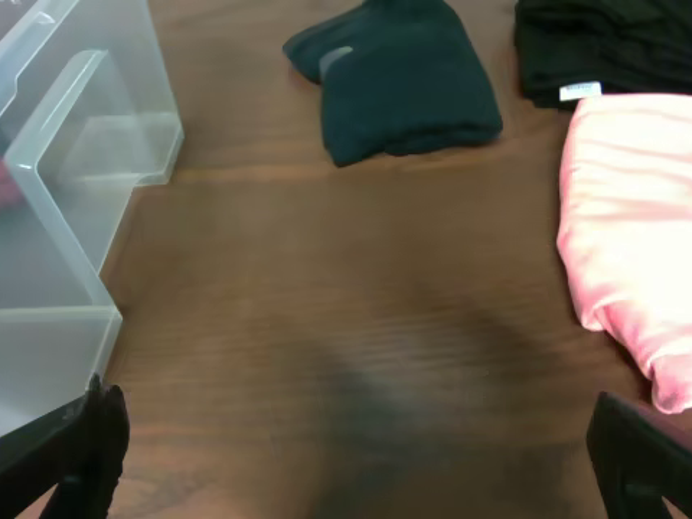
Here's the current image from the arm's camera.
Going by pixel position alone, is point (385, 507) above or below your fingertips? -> Point (385, 507) appears below the fingertips in the picture.
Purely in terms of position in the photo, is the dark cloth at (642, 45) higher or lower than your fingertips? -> In the photo, the dark cloth at (642, 45) appears higher than the fingertips.
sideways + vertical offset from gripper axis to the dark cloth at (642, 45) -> Go 18.5 centimeters to the right and 7.2 centimeters up.
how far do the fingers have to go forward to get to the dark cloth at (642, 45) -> Approx. 26.5 centimeters.
